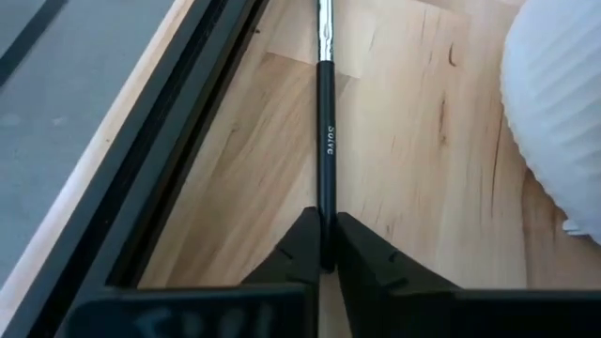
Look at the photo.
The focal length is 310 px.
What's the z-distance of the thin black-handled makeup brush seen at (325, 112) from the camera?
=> Around 10.2 cm.
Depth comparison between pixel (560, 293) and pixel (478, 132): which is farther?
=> Pixel (478, 132).
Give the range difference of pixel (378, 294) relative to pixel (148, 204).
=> Around -2.7 cm.
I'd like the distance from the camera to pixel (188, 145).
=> Around 10.0 cm.
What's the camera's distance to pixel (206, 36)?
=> Around 10.0 cm.
